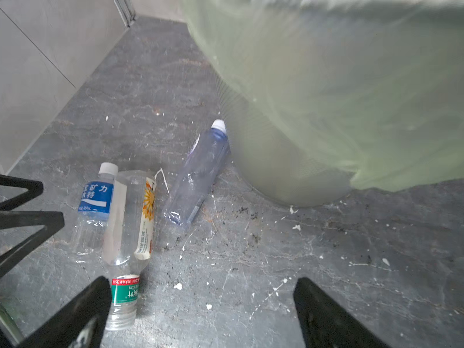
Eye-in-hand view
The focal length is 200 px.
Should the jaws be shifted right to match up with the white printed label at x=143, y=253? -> Nope.
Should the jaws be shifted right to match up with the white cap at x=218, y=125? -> Yep.
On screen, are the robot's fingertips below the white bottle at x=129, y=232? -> Yep.
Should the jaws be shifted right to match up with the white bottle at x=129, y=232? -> Nope.
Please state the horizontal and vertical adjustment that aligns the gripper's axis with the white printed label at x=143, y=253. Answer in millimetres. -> You'd move 87 mm to the left and 142 mm down.
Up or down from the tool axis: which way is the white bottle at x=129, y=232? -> In the gripper frame, pointing straight at the white bottle at x=129, y=232 requires the gripper to move down.
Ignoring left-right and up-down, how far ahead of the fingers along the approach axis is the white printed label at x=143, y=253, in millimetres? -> Approximately 149 mm.
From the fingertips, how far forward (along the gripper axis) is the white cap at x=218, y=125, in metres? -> 0.275 m from the fingertips.
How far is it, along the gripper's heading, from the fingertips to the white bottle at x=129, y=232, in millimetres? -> Around 156 mm to go.
